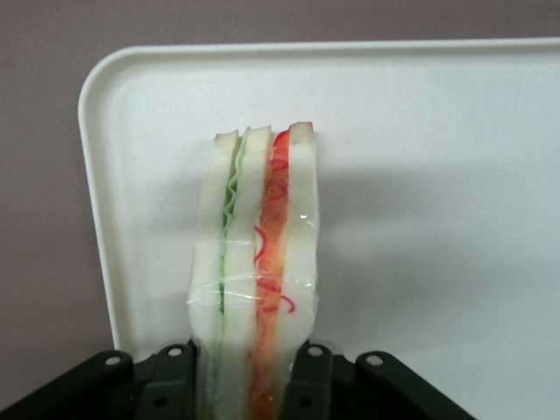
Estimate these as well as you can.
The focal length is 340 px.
Is the sandwich at [258, 263] out past 5 centimeters from the camera? True or false?
true
Based on this photo, what's the distance between the spot at [209, 97] and the tray at [438, 131]? A rough figure will do.
roughly 13 centimeters
How long would a straight line from the spot at [378, 141] to the sandwich at [258, 263] be? A rough figure will do.
roughly 11 centimeters
Find the distance between the spot at [99, 336] and the spot at [304, 338]. A rough figure will do.
roughly 15 centimeters
In terms of distance to the camera, which is greater: the spot at [378, 141] or the spot at [206, 206]?
the spot at [378, 141]
The spot at [304, 338] closer than 30 centimeters to the lens? True or false?
true
The spot at [501, 338] farther than the tray at [438, 131] by? A rough figure will do.
roughly 3 centimeters
